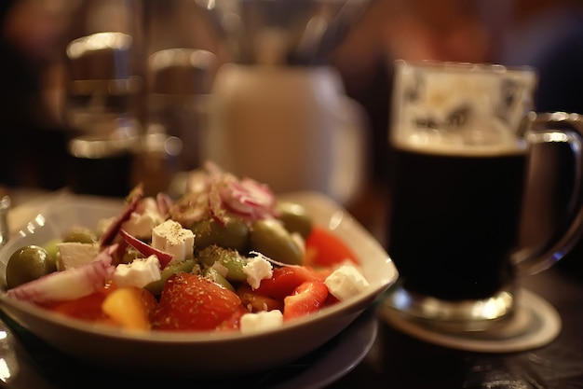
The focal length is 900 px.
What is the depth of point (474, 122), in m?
0.555
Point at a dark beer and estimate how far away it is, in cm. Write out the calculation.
Pixel: (455, 221)
Opposite edges: (439, 298), (470, 154)
Size in pixels = sqrt((470 - 439)^2 + (298 - 154)^2) = 147 px
True size: about 9.0 cm
Depth = focal length * true size / size in pixels = 900 * 9.0 / 147 = 55.1 cm
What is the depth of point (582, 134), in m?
0.533
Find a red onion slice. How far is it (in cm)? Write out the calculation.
Pixel: (68, 281)
Opposite edges: (12, 298), (114, 266)
Size in pixels = sqrt((114 - 12)^2 + (298 - 266)^2) = 107 px
True size: about 4.9 cm
Depth = focal length * true size / size in pixels = 900 * 4.9 / 107 = 41.2 cm
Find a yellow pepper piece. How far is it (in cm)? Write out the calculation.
Pixel: (127, 308)
Opposite edges: (108, 295), (149, 326)
Size in pixels = sqrt((149 - 108)^2 + (326 - 295)^2) = 51 px
True size: about 2.3 cm
Depth = focal length * true size / size in pixels = 900 * 2.3 / 51 = 40.6 cm
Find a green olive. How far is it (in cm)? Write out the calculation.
Pixel: (221, 234)
Opposite edges: (190, 229), (248, 235)
Size in pixels = sqrt((248 - 190)^2 + (235 - 229)^2) = 58 px
True size: about 3.1 cm
Depth = focal length * true size / size in pixels = 900 * 3.1 / 58 = 48.1 cm
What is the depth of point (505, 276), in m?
0.556
